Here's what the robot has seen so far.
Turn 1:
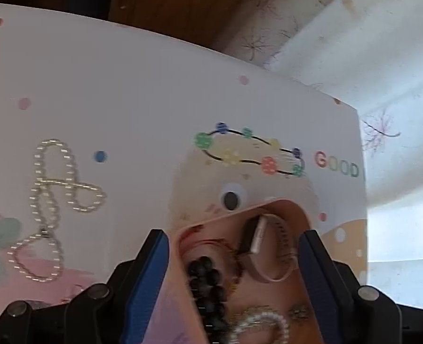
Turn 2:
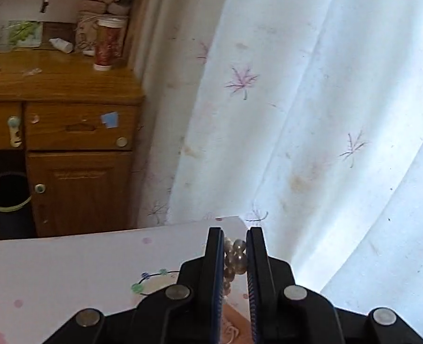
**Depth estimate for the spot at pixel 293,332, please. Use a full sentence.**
The estimated depth of the spot at pixel 293,332 from the camera is 66 millimetres.

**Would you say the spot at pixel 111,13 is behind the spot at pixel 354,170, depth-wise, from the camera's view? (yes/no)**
yes

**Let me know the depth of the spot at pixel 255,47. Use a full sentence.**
The depth of the spot at pixel 255,47 is 448 millimetres.

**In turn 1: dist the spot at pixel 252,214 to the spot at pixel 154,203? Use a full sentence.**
Measured in 3D, the distance from the spot at pixel 252,214 to the spot at pixel 154,203 is 94 millimetres.

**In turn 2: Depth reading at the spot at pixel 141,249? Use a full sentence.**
The spot at pixel 141,249 sits 443 millimetres from the camera.

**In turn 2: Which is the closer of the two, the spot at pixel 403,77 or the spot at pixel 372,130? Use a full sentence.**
Out of the spot at pixel 403,77 and the spot at pixel 372,130, closest to the camera is the spot at pixel 403,77.

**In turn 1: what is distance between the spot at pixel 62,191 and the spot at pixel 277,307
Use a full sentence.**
The direct distance between the spot at pixel 62,191 and the spot at pixel 277,307 works out to 229 millimetres.

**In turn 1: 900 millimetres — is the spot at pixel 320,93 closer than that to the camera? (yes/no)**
yes

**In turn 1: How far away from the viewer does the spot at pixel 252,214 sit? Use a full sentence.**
The spot at pixel 252,214 lies at roughly 274 millimetres from the camera.

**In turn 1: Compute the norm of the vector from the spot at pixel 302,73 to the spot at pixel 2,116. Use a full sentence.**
Between the spot at pixel 302,73 and the spot at pixel 2,116, the distance is 414 millimetres.

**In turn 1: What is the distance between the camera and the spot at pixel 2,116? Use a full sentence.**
The distance from the camera to the spot at pixel 2,116 comes out to 206 millimetres.

